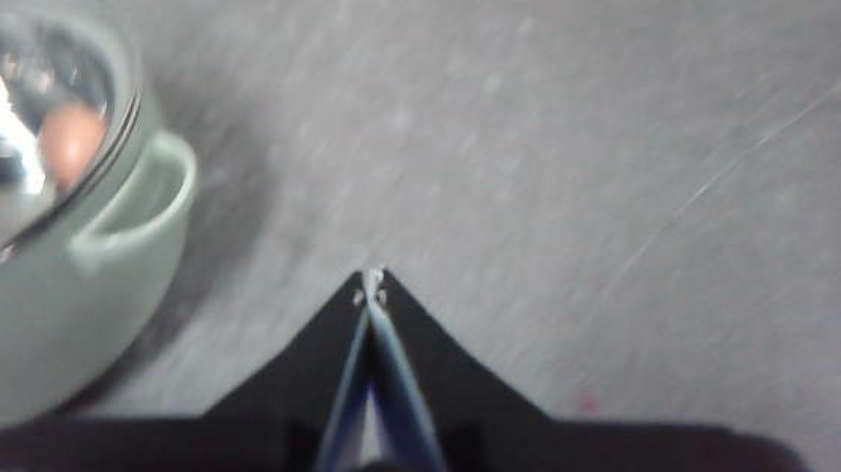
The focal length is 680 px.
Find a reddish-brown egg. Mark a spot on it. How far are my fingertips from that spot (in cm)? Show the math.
Where the fingertips would meet: pixel (370, 288), depth: about 13.4 cm
Reddish-brown egg: pixel (68, 142), depth: about 39.8 cm
Ahead = object depth - fingertip depth = 39.8 - 13.4 = 26.4 cm
Right of the fingertips: about -17.7 cm
Down from the fingertips: about -3.5 cm
Total distance = sqrt(ahead^2 + right^2 + down^2) = sqrt(26.4^2 + (-17.7)^2 + (-3.5)^2) = 32.0 cm
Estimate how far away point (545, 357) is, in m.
0.39
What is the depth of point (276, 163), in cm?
49.5
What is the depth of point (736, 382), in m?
0.38
